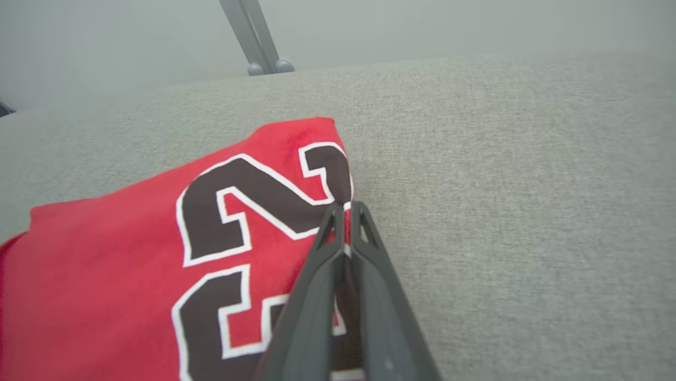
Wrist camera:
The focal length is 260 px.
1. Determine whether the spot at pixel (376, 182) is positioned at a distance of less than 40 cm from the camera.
yep
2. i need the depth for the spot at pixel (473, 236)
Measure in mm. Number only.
134
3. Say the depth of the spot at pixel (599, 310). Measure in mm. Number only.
107
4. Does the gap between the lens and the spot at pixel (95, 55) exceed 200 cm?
nope
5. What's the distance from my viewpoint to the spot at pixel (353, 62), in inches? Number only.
22.1
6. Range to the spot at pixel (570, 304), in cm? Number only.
11.0
